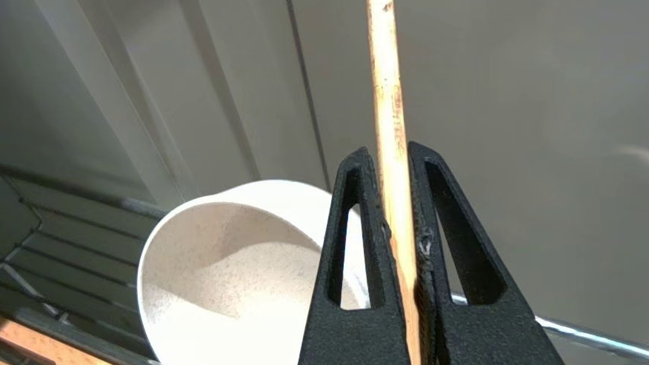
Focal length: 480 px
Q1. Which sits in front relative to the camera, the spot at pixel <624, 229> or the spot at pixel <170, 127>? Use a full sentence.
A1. Of the spot at pixel <624, 229> and the spot at pixel <170, 127>, the camera is closer to the spot at pixel <624, 229>.

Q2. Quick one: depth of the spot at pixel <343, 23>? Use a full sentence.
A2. The camera sees the spot at pixel <343, 23> at a depth of 27.0 cm.

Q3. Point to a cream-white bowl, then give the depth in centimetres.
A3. <223, 282>, 26.9 cm

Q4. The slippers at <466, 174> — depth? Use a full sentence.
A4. I'd need a view that shows the slippers, and this one doesn't.

